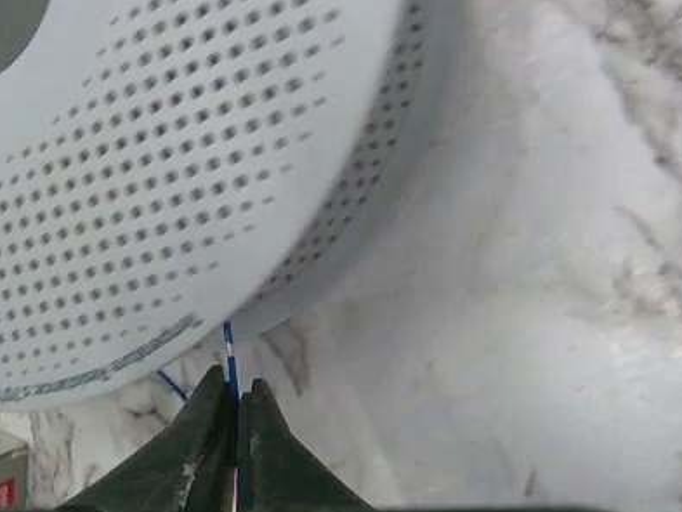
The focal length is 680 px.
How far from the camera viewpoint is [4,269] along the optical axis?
0.142 meters

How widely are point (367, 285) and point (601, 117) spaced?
70mm

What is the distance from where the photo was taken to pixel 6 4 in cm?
17.5

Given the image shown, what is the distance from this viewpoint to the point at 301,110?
122 millimetres

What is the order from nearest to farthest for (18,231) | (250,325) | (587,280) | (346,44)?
1. (346,44)
2. (18,231)
3. (587,280)
4. (250,325)

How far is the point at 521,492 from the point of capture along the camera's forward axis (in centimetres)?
17.8

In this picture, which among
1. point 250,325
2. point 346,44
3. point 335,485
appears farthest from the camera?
point 250,325

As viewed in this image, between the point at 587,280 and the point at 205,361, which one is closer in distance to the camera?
the point at 587,280

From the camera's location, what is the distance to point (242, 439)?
0.107 meters

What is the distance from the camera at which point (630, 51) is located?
169 millimetres

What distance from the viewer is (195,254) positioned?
12.8 centimetres

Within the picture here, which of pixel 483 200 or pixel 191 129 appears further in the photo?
pixel 483 200

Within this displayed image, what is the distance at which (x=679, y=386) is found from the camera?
16.8cm

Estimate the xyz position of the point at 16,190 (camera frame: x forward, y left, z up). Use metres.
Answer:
(0.139, 0.069, 0.014)

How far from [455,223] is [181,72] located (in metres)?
0.084

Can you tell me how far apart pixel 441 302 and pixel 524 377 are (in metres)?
0.028

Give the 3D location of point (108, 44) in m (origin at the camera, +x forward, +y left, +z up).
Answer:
(0.132, 0.045, 0.041)

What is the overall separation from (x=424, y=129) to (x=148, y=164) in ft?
0.259

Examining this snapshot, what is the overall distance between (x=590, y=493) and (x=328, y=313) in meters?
0.081

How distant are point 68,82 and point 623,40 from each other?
0.126 metres

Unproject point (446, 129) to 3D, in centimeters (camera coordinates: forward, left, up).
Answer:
(18.1, -2.7, 3.2)

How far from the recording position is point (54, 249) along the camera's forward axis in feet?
0.449

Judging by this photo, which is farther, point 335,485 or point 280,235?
point 280,235
